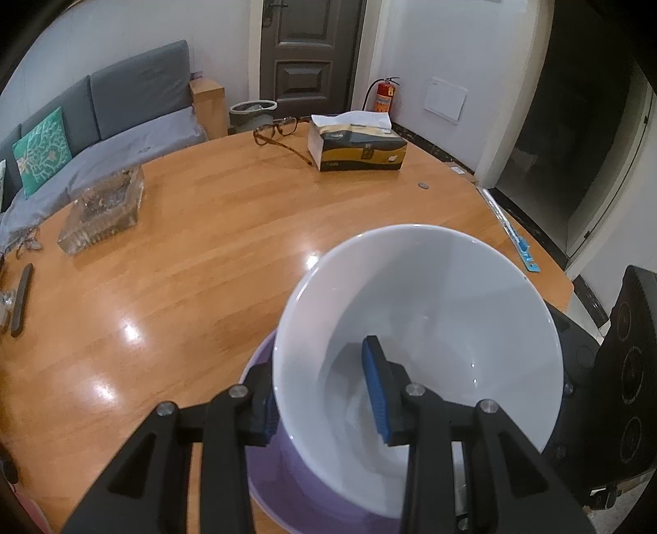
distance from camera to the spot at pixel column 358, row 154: 373 mm.
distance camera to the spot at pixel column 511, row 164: 2043 mm.
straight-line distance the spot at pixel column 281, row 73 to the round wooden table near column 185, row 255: 1929 mm.
